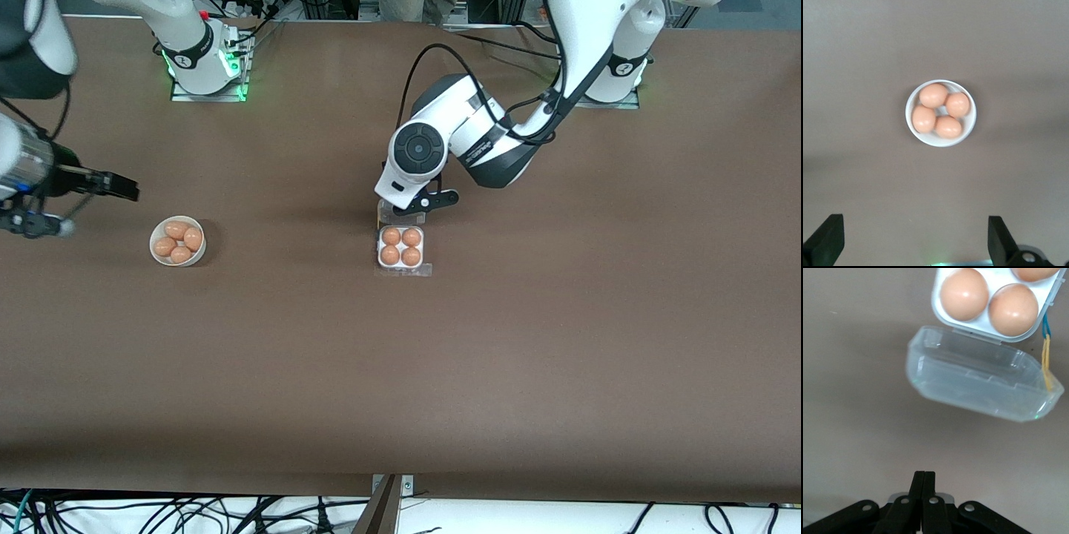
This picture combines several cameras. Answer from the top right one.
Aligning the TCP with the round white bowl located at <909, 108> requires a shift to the left.
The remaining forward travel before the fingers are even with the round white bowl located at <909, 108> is 11.0 inches.
